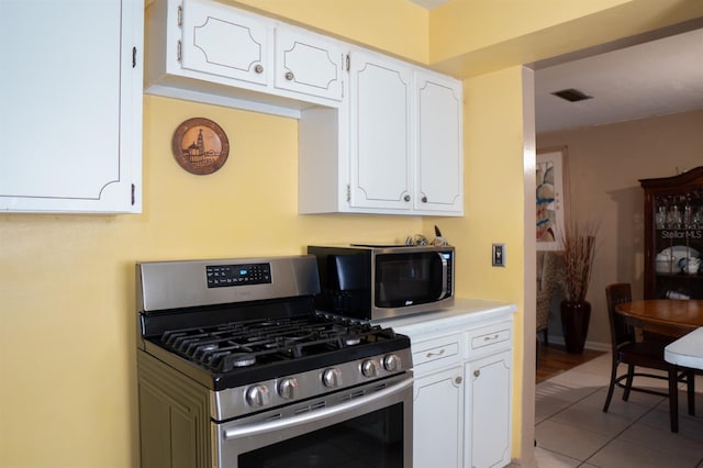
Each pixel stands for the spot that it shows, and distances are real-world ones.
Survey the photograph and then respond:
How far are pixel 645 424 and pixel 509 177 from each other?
6.45 ft

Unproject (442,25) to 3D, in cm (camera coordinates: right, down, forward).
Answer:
(45, -102, 248)

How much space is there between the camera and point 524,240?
2.52m

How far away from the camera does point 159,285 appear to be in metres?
1.79

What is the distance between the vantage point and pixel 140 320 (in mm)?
1770

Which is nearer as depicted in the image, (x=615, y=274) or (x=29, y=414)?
(x=29, y=414)

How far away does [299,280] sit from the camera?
2.18m

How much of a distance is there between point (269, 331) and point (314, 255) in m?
0.54

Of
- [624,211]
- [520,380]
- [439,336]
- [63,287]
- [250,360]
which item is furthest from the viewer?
[624,211]

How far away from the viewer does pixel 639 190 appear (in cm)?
479

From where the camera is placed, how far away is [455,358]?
222 cm

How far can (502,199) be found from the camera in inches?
102

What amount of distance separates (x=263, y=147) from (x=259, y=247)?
443mm

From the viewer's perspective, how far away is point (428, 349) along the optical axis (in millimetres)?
2107

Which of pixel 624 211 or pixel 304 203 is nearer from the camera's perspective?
pixel 304 203

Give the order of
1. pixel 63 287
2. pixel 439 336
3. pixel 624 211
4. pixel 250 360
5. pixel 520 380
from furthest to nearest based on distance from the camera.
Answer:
pixel 624 211, pixel 520 380, pixel 439 336, pixel 63 287, pixel 250 360

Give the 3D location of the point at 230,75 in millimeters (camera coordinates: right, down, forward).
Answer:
(-437, -572, 1818)

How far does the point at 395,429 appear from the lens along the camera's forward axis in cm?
176

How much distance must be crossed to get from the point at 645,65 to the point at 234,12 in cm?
278

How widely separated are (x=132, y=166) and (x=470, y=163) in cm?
176

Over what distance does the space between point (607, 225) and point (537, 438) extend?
109 inches

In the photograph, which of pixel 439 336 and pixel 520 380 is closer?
pixel 439 336

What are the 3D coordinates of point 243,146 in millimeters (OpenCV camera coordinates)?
(-465, -375, 2168)
